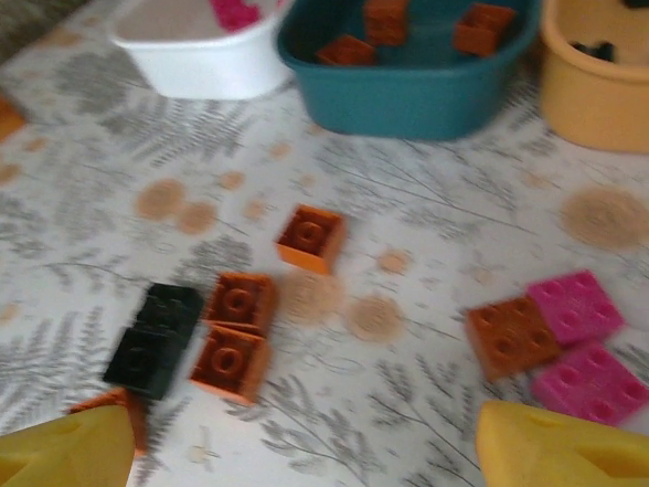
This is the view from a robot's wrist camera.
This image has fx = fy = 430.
**In standard image coordinates, is the x value of the magenta pink plastic block at (586, 385) greater than half the image width?**
yes

**Is the part of the dark teal tray at (429, 91) lost if only the right half of the frame is kept?**
no

